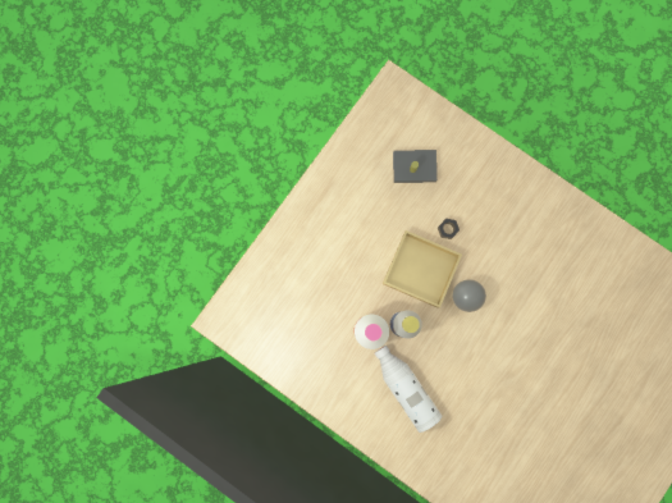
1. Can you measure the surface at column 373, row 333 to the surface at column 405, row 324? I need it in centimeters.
Approximately 6.5 centimeters.
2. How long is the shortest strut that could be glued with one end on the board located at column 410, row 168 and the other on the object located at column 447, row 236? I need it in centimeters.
Approximately 8.3 centimeters.
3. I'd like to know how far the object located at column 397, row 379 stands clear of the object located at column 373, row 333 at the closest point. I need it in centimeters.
Approximately 1.0 centimeters.
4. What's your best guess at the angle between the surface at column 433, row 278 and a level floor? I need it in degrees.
Approximately 0 deg.
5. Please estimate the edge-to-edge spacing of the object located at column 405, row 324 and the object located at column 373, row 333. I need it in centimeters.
Approximately 1.1 centimeters.
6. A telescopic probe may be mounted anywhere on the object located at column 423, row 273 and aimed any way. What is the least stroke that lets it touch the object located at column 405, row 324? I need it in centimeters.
Approximately 3.4 centimeters.
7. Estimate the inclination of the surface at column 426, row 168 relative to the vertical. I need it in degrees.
Approximately 90 deg.
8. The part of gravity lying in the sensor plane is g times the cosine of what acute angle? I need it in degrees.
Approximately 82 deg.
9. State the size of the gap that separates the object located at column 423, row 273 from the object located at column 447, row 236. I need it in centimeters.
Approximately 2.1 centimeters.
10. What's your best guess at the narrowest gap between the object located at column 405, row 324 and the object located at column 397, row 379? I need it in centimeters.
Approximately 2.9 centimeters.
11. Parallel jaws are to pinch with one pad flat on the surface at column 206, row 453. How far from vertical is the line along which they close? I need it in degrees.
Approximately 90 deg.
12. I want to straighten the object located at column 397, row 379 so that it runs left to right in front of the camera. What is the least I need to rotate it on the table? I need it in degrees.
Approximately 56 deg.
